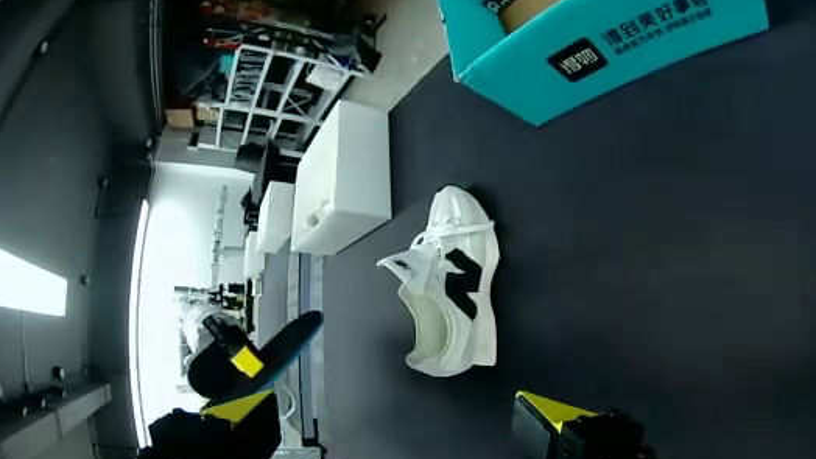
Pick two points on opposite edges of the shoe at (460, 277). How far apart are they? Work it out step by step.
Real size ≈ 14.1 cm
Edge pixels: (400, 294), (494, 269)
Apparent size = √((494 − 400)² + (294 − 269)²) = 97 px
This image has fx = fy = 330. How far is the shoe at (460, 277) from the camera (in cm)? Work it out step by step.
Depth = focal length × real size / apparent size = 330 × 14.1 / 97 = 48.0 cm
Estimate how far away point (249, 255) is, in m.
2.717
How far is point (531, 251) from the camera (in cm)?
40.9
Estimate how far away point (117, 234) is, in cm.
346.6
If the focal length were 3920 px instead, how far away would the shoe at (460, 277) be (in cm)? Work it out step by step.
Depth = focal length × real size / apparent size = 3920 × 14.1 / 97 = 569.8 cm
